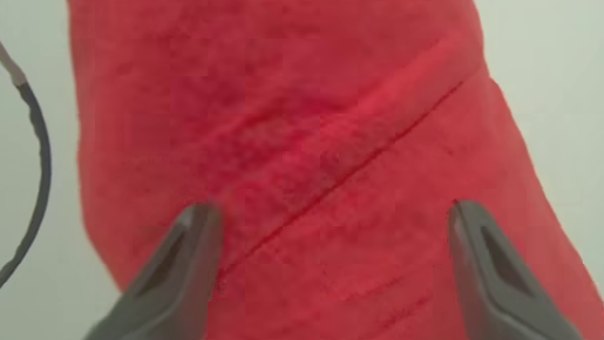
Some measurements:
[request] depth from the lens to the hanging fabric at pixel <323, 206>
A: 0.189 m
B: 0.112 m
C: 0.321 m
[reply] B
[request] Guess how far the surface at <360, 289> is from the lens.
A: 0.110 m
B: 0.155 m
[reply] A
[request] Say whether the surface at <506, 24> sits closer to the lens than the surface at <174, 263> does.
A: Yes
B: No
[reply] B
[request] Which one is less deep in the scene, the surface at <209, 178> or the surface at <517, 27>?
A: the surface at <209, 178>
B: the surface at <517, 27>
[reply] A
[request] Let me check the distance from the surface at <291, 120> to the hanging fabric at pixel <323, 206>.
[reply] 0.018 m
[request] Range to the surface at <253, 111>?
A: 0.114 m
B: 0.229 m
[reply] A
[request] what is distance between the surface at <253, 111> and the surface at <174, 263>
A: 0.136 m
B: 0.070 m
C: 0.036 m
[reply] C
